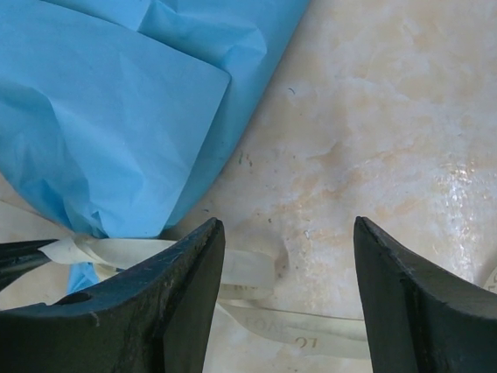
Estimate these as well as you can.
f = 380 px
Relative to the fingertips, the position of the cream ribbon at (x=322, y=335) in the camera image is lower.
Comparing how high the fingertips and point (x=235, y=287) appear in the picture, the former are higher.
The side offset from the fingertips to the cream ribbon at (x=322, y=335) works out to 2.2 centimetres to the right.
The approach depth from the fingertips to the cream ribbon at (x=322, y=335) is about 1.0 centimetres.
